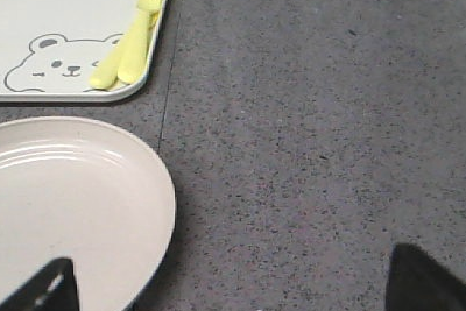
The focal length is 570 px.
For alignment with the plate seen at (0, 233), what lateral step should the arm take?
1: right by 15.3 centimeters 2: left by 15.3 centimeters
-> 2
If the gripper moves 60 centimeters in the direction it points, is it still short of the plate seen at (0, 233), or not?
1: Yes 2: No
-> 2
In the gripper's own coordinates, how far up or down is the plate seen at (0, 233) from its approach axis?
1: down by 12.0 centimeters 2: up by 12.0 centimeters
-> 1
